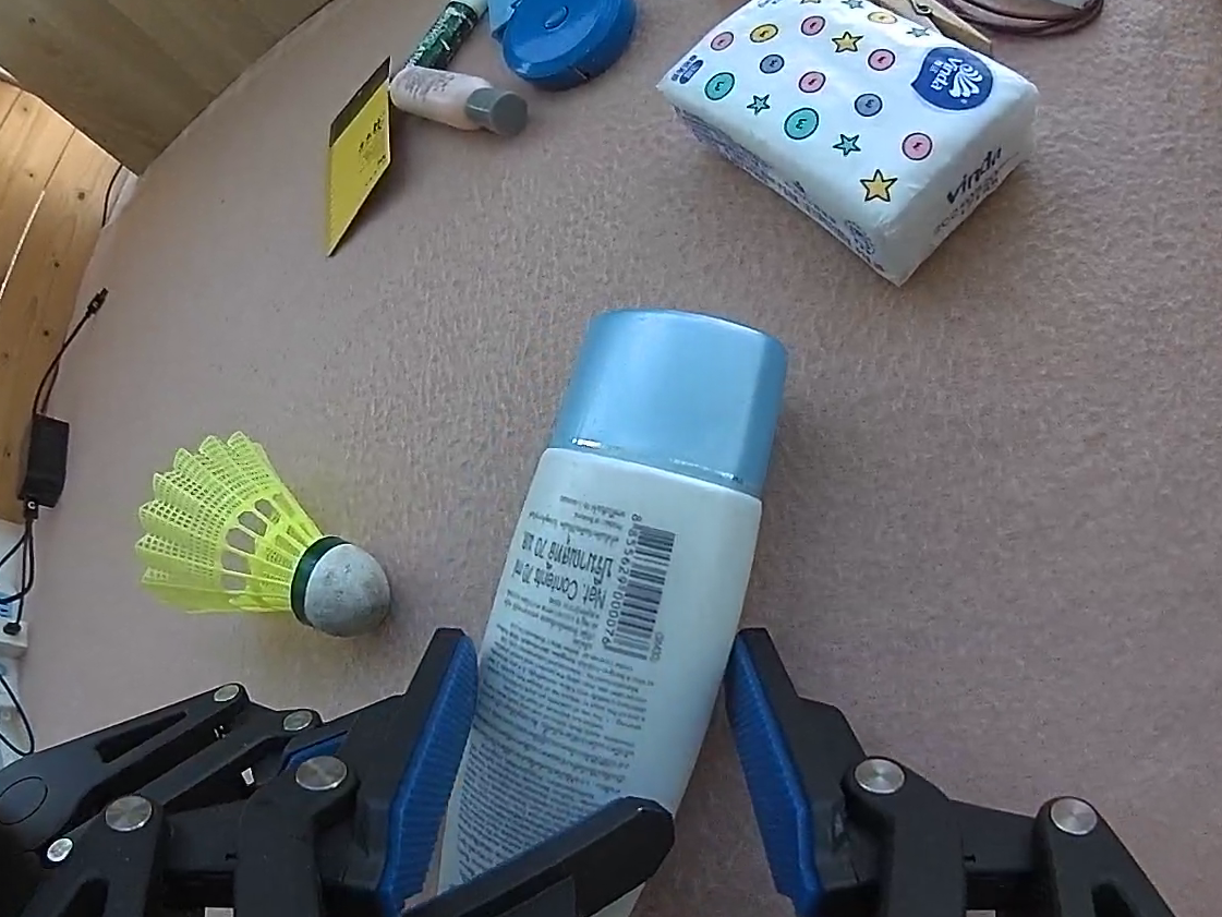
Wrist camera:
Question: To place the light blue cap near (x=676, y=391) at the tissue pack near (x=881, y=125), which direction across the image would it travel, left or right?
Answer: right

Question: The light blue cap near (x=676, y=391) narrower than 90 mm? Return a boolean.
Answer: true

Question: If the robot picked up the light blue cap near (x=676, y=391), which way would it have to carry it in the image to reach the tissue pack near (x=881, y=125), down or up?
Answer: up

